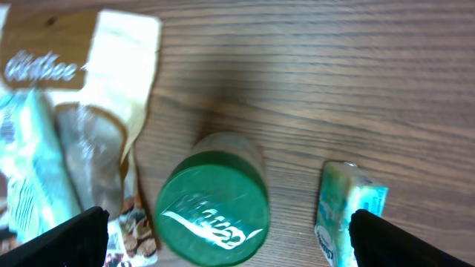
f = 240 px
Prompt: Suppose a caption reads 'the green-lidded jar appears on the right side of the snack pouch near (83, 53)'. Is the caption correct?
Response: yes

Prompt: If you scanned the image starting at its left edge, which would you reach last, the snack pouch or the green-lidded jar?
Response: the green-lidded jar

